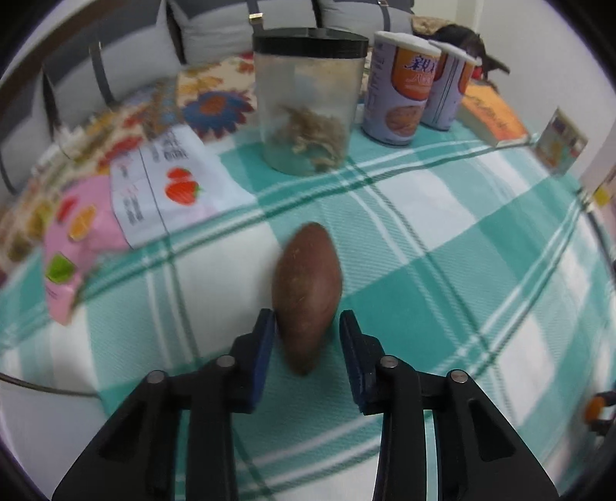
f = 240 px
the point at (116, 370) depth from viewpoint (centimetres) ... 11.6
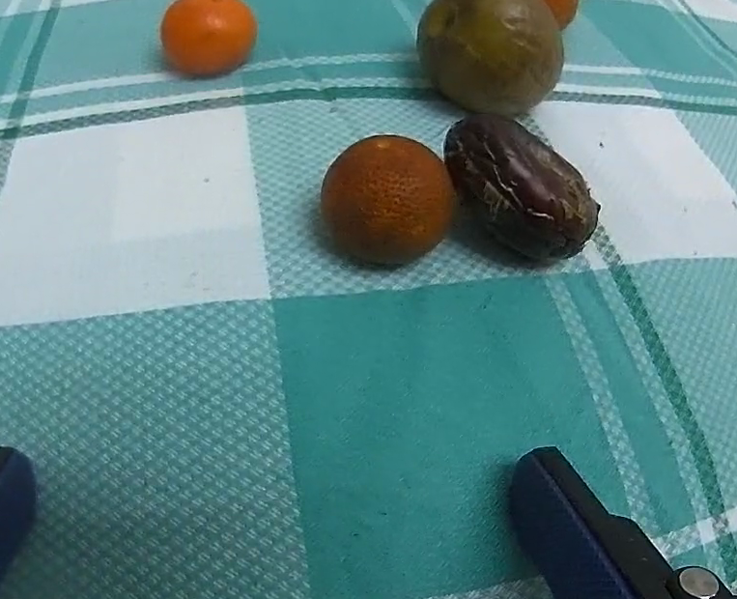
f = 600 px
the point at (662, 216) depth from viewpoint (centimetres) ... 17.2
